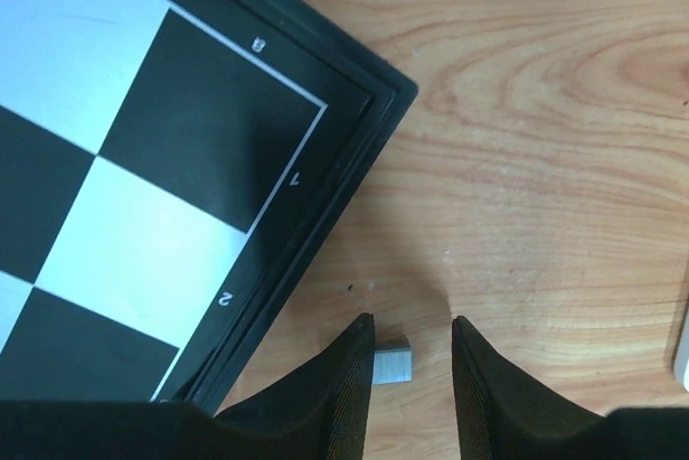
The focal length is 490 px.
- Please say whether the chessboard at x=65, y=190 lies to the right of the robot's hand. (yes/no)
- no
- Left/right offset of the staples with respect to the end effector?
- left: 6 millimetres
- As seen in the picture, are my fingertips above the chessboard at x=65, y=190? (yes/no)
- no
